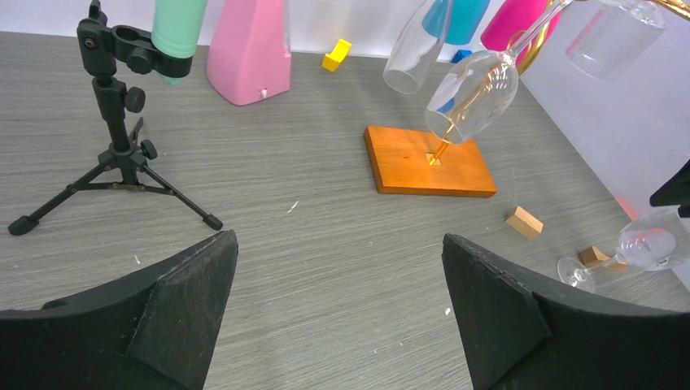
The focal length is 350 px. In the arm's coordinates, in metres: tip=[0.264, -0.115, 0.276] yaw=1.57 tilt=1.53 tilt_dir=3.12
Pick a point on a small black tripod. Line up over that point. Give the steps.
Small black tripod: pixel (120, 42)
Spot straight below the gripper: (261, 366)
Gap right in the picture: about -0.150 m
Gap up in the picture: about 0.167 m
Picture right, in the arm's axes = (cos(yaw), sin(yaw)) = (cos(1.57), sin(1.57)) = (0.001, 1.000)
Picture up, in the arm's axes = (-sin(yaw), cos(yaw)) = (-1.000, 0.001)
Move = gap right * picture right + gap up * picture up = -0.150 * (0.001, 1.000) + 0.167 * (-1.000, 0.001) = (-0.167, -0.150) m
New position = tip + move = (0.264, -0.115) + (-0.167, -0.150) = (0.097, -0.265) m
Distance to move = sqrt((-0.167)^2 + (-0.150)^2) = 0.224 m
Already lined up (within 0.02 m)? 0.224 >= 0.02, so no
